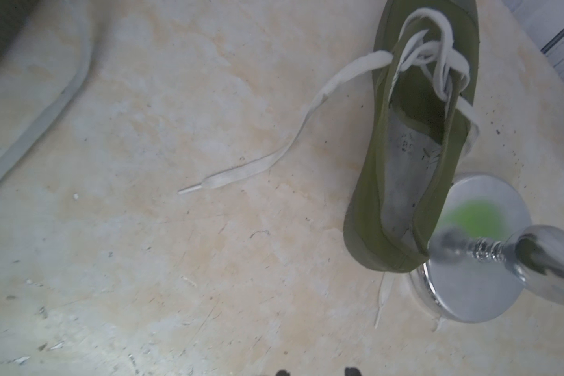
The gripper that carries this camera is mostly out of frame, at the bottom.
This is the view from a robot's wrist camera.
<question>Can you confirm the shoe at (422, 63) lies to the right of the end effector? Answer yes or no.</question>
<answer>Yes</answer>
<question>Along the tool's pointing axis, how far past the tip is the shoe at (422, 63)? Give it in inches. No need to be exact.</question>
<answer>Approx. 6 inches</answer>
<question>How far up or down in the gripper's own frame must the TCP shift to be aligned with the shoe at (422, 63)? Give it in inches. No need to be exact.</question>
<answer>Up 4 inches</answer>
